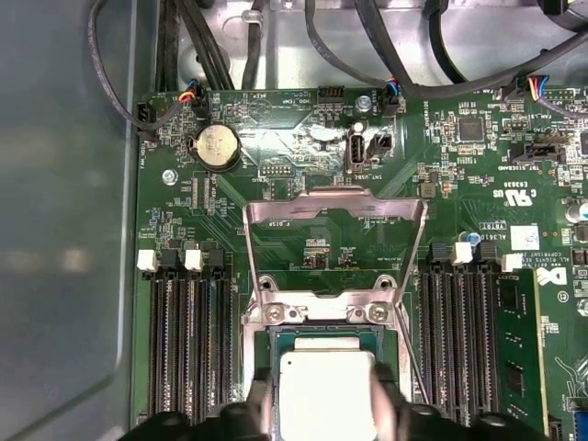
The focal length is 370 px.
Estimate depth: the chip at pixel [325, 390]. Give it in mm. ~156 millimetres
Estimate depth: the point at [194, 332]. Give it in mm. ~166 millimetres
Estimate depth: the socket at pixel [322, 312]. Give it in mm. ~162 millimetres
